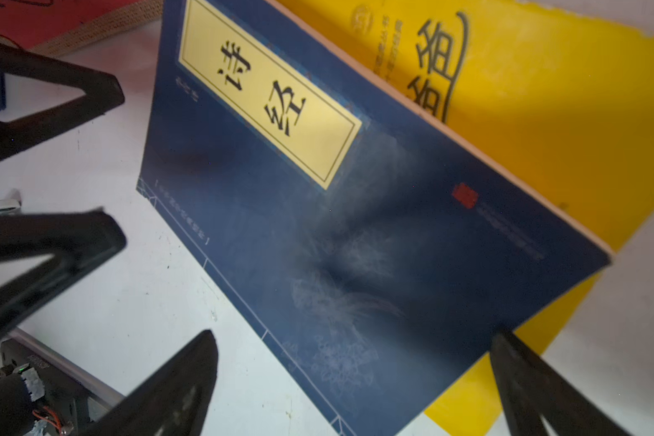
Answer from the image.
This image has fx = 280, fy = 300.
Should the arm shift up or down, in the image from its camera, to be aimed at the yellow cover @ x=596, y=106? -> up
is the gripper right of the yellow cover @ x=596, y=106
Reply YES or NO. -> NO
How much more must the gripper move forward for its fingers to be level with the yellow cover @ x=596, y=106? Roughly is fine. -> approx. 2 centimeters
